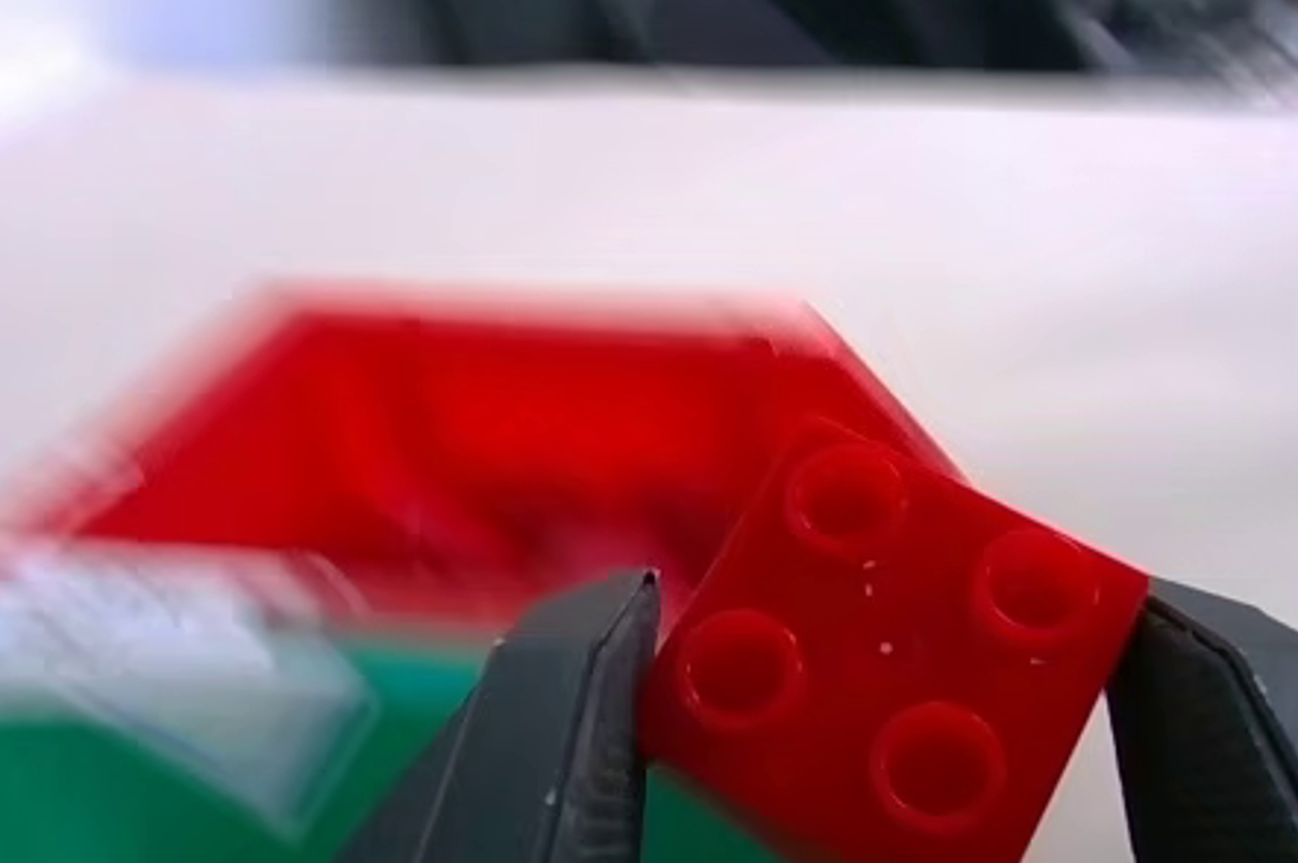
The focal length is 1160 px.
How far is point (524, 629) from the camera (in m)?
0.09
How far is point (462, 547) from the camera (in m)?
0.29
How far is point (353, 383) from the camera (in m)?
0.30
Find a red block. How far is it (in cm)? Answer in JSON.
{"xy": [885, 667], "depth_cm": 9.0}
